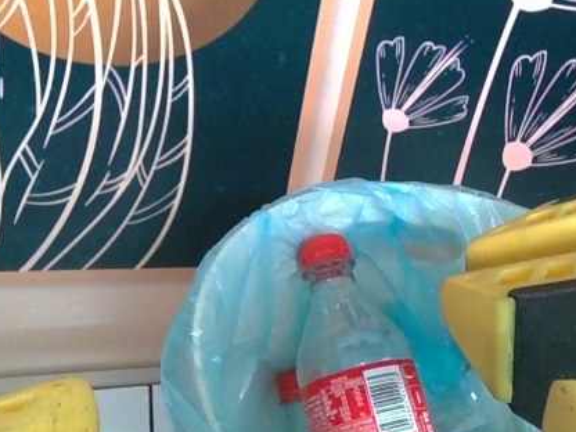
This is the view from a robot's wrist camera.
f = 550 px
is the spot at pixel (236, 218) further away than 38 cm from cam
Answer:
Yes
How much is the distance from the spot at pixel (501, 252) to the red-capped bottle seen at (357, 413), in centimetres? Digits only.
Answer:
11.3
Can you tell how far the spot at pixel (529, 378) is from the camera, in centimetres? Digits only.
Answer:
14.3
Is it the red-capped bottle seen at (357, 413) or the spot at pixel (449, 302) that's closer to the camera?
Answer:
spot at pixel (449, 302)
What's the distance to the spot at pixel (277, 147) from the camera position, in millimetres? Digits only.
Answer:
482
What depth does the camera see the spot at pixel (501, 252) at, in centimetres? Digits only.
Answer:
18.9
